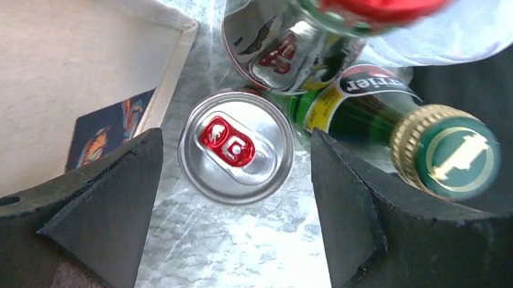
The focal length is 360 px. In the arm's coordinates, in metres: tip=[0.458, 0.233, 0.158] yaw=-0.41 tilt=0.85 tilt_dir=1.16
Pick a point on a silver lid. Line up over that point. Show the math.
Silver lid: at (235, 152)
Spot straight below the gripper: (235, 135)
Offset right in the image ≈ 0.000 m
Offset up in the image ≈ -0.008 m
Image right, in the arm's axes = (cos(yaw), sin(yaw)) = (cos(-0.41), sin(-0.41)) = (0.917, -0.399)
Image up, in the arm's axes = (-sin(yaw), cos(yaw)) = (0.399, 0.917)
Move = offset right × image right + offset up × image up = 0.000 × (0.917, -0.399) + (-0.008) × (0.399, 0.917) = (-0.003, -0.007) m
New position = tip + move = (0.458, 0.233) + (-0.003, -0.007) = (0.455, 0.226) m
Distance to move = √((-0.003)² + (-0.007)²) = 0.008 m
Lined up before the move (within 0.02 m)? 0.008 < 0.02, so yes
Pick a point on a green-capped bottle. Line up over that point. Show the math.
Green-capped bottle: at (445, 152)
Spot straight below the gripper: (235, 135)
Offset right in the image ≈ 0.063 m
Offset up in the image ≈ 0.002 m
Image right, in the arm's axes = (cos(yaw), sin(yaw)) = (cos(-0.41), sin(-0.41)) = (0.917, -0.399)
Image up, in the arm's axes = (-sin(yaw), cos(yaw)) = (0.399, 0.917)
Move = offset right × image right + offset up × image up = 0.063 × (0.917, -0.399) + 0.002 × (0.399, 0.917) = (0.059, -0.023) m
New position = tip + move = (0.458, 0.233) + (0.059, -0.023) = (0.517, 0.210) m
Distance to move = √(0.059² + (-0.023)²) = 0.063 m
Lined up before the move (within 0.02 m)? 0.063 ≥ 0.02, so no
